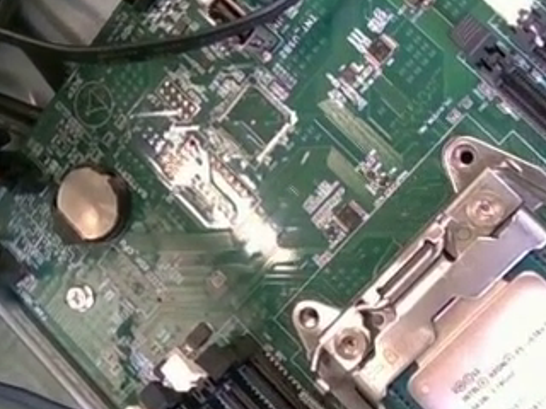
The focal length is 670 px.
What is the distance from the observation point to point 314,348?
168 mm

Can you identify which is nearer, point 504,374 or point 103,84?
point 504,374

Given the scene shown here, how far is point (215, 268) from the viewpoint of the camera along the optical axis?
18.2cm

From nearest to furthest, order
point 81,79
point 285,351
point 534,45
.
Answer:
point 534,45, point 285,351, point 81,79

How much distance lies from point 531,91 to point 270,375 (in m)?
0.094

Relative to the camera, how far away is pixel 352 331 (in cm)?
16.2

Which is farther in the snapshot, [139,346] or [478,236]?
[139,346]

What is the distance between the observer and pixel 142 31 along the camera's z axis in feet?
0.619

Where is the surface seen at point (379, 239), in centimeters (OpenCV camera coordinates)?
(2.7, 0.9, 16.6)

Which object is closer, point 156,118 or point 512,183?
point 512,183

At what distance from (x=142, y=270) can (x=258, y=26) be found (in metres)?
0.073

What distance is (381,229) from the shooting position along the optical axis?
16.6 centimetres

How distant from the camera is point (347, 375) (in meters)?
0.165

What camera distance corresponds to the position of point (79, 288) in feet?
0.651

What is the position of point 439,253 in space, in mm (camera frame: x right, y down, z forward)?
(39, 11, 155)

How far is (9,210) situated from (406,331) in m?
0.124

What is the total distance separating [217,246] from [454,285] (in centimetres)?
6.5

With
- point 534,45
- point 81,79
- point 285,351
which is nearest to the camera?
point 534,45

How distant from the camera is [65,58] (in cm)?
16.3

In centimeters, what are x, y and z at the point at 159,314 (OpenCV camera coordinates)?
(-3.2, 3.1, 18.9)

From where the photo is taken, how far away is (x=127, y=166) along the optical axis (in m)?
0.192

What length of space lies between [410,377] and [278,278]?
4.3cm

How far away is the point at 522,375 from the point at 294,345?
5.9 cm
